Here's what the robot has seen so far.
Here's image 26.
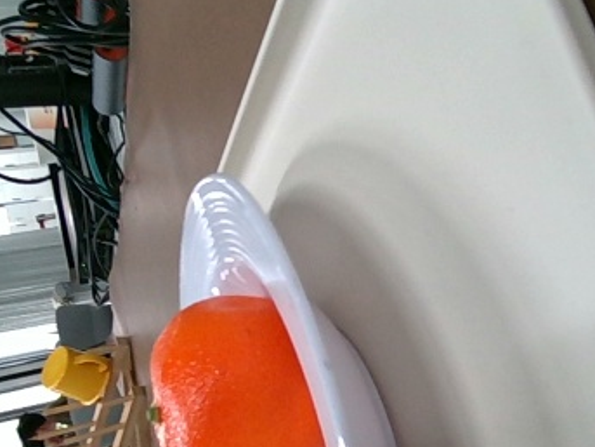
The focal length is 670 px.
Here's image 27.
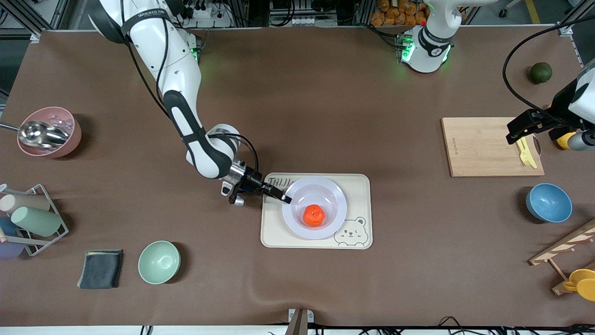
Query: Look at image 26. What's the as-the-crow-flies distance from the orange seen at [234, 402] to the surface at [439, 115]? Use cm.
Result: Approximately 10.1 cm.
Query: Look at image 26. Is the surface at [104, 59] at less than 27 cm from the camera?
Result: Nope.
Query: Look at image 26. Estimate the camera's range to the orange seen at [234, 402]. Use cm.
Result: Approximately 19.7 cm.
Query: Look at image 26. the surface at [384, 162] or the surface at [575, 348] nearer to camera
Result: The surface at [575, 348].
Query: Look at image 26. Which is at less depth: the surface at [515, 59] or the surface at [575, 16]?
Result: The surface at [575, 16].
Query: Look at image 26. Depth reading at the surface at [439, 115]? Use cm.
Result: Approximately 15.9 cm.
